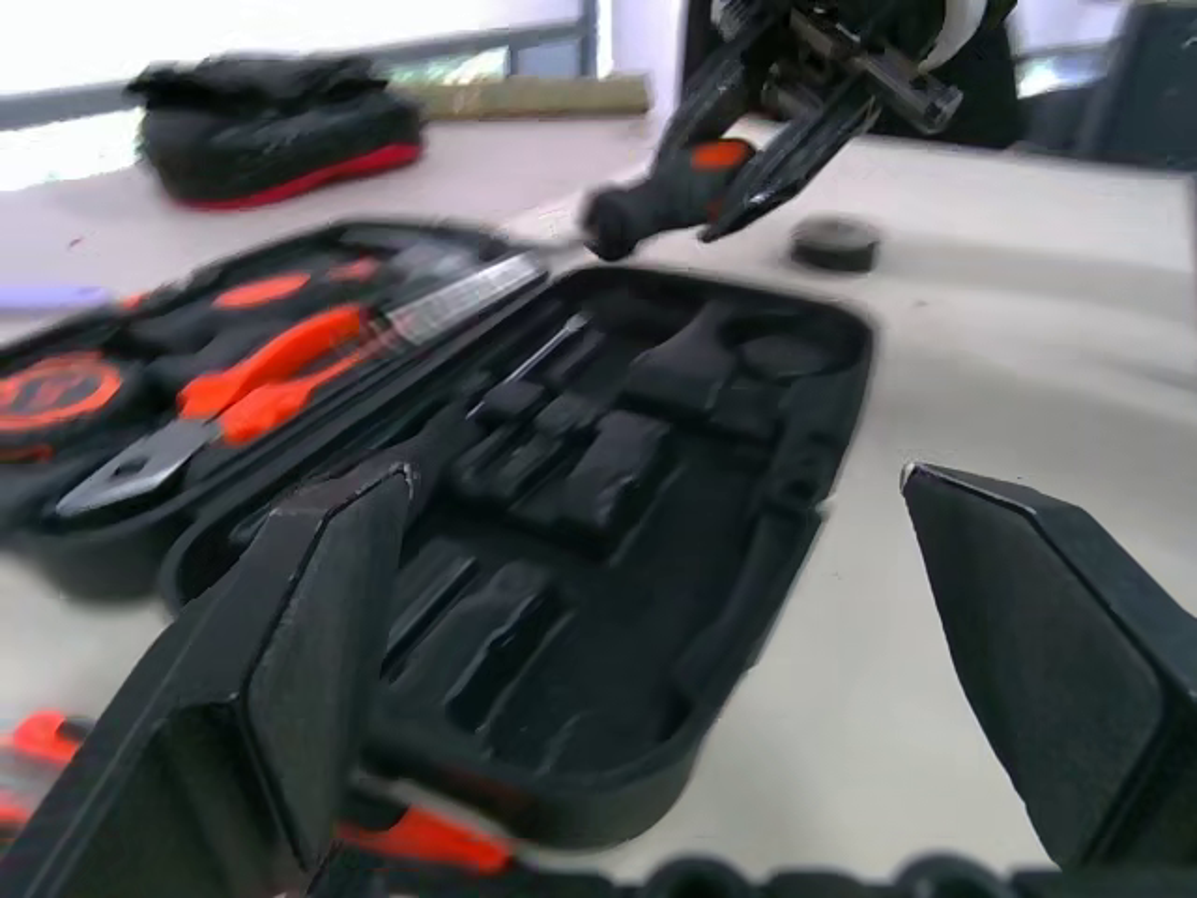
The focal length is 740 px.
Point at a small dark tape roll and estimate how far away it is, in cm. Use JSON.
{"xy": [829, 244], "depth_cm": 39.9}
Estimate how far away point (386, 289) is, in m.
0.312
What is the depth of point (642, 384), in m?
0.262
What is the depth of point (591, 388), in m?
0.270
